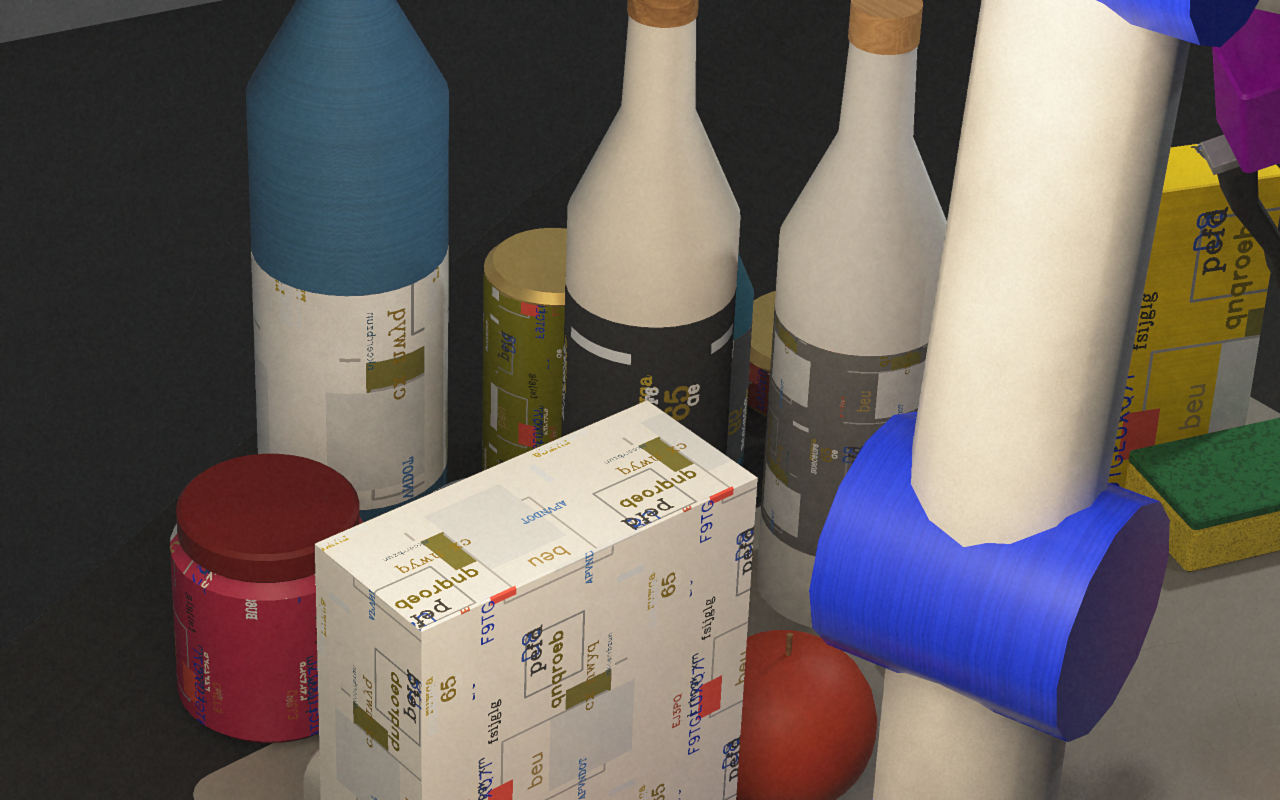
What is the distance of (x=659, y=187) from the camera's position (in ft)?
4.708

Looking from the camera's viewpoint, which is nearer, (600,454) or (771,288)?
(600,454)

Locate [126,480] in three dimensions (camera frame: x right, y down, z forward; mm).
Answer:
(-481, 75, 3147)

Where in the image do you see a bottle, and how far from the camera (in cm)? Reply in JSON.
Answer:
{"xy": [652, 247], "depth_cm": 144.0}

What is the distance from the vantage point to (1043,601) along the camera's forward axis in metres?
1.180

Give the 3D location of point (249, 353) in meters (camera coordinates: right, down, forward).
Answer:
(-0.388, -0.046, 3.335)

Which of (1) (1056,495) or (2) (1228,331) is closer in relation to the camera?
(1) (1056,495)

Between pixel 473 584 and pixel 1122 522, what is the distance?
23.2 centimetres

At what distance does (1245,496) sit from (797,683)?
0.301 meters

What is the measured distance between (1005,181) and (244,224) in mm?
2470

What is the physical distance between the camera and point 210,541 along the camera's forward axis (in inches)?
55.11

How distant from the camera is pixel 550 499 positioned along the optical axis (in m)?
1.247

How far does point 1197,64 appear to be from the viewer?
2.005m

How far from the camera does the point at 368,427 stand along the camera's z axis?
1505 millimetres

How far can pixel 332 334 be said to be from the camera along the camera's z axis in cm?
147.6

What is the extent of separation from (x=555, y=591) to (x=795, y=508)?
0.304 m

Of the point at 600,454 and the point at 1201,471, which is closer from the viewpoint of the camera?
the point at 600,454

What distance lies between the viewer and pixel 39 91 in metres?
3.765
